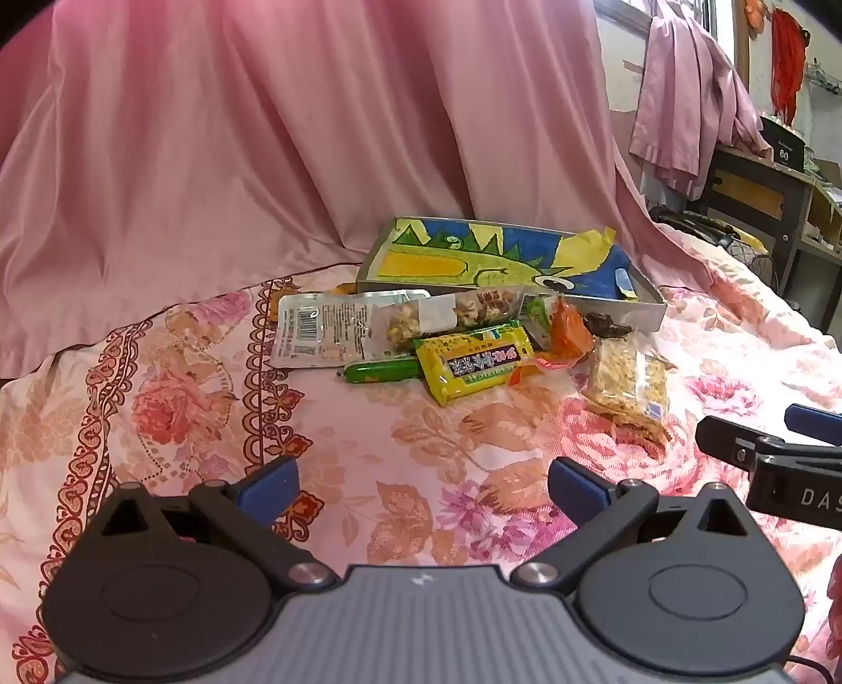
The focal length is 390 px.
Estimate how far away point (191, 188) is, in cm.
45.3
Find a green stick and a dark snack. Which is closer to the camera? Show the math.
Green stick: pixel (381, 369), depth ≈ 31.6 cm
Dark snack: pixel (606, 325), depth ≈ 35.8 cm
Compare the depths: 31.6 < 35.8
Closer to the camera: green stick
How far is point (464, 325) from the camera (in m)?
0.337
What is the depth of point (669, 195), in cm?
82.2
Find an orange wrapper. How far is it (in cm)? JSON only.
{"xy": [569, 332], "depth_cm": 31.8}
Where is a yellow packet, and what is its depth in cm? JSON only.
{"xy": [476, 362], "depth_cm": 32.1}
